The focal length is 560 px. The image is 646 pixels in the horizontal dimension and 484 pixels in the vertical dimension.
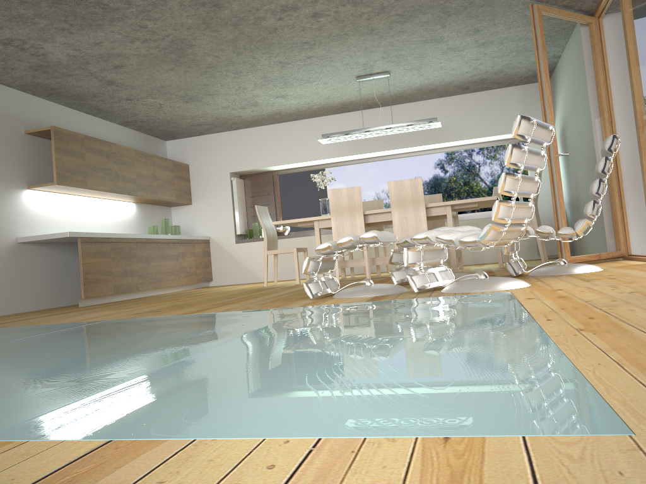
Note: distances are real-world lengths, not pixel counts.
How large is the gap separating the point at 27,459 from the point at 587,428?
2.84 ft

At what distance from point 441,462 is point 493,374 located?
50cm

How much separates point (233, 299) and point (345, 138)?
2.86 m

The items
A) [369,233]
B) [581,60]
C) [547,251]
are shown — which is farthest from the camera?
[547,251]

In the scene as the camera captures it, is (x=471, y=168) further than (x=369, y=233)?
Yes

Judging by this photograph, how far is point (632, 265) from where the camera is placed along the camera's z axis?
174 inches

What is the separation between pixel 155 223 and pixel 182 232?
56 centimetres

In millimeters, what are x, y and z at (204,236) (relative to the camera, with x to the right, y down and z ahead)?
(-1867, 179, 8779)

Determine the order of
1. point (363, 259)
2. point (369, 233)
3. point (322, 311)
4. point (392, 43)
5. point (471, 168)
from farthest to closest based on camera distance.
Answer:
point (471, 168) → point (363, 259) → point (392, 43) → point (369, 233) → point (322, 311)

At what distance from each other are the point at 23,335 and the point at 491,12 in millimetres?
4715

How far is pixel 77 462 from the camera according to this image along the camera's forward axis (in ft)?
2.82

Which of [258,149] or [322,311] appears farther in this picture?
[258,149]

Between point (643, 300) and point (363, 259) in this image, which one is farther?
point (363, 259)

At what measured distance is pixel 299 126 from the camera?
28.4ft

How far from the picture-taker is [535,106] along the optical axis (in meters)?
7.80

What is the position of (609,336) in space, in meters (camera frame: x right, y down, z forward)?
(0.76, 0.30, 1.49)

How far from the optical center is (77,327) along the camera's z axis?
338 cm

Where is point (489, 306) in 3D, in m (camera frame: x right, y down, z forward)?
(0.73, 0.36, 2.46)

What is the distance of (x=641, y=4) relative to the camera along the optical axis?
4250 mm

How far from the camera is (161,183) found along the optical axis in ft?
27.0

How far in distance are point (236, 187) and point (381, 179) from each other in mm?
2318

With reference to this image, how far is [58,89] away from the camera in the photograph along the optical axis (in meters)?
6.29

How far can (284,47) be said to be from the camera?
5.68m
